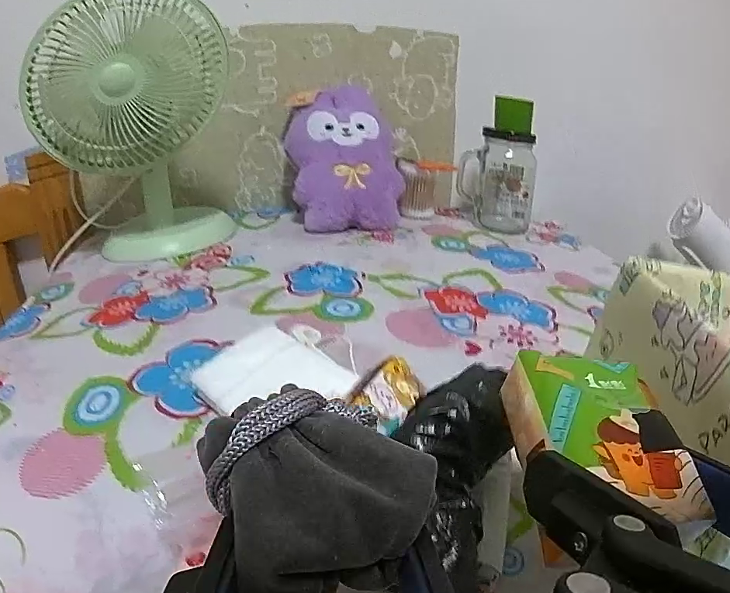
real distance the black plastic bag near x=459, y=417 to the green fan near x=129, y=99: 0.416 metres
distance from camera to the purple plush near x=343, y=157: 0.575 metres
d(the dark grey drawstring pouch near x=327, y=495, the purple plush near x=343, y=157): 0.527 metres
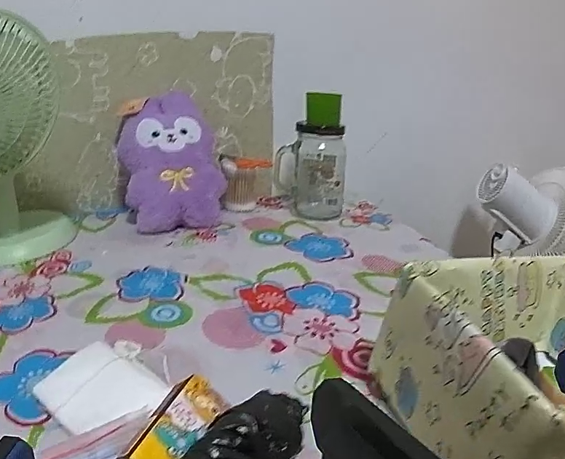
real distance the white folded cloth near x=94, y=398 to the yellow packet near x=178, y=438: 0.082 metres
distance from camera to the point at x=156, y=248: 0.543 metres
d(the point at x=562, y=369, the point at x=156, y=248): 0.482 metres
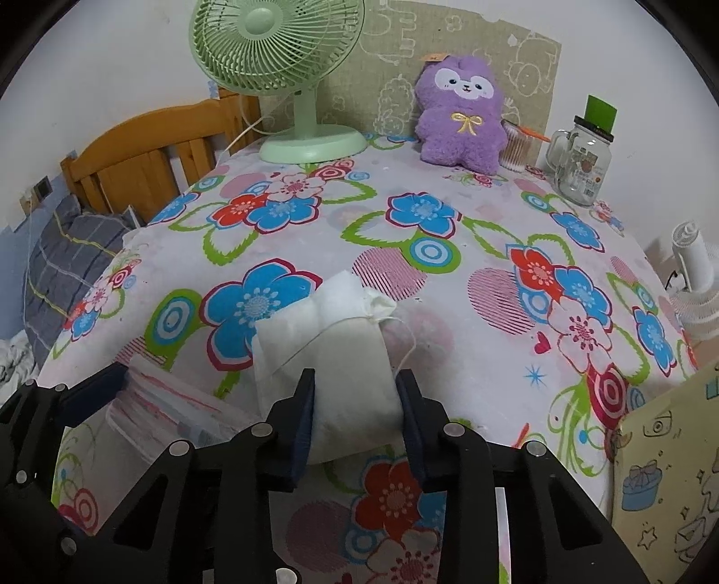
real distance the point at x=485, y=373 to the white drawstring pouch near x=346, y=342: 0.087 metres
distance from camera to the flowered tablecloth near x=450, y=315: 0.173 metres
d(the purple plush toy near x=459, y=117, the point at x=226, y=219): 0.327 metres
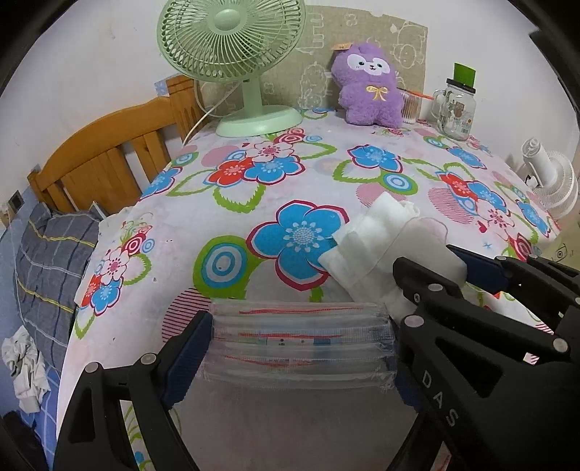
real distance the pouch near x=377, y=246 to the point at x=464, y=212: 0.155 metres
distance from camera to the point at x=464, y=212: 0.191 metres
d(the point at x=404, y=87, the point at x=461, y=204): 0.420 metres
